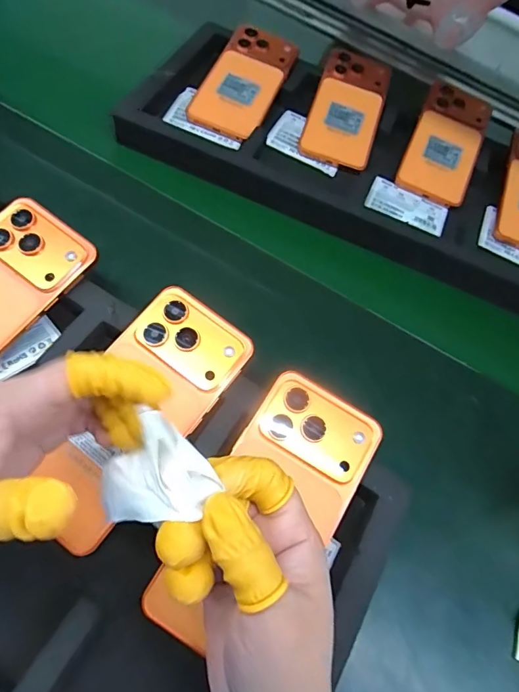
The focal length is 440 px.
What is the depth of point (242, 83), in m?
0.48
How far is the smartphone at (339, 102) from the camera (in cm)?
49.2
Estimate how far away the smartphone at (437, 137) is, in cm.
49.2
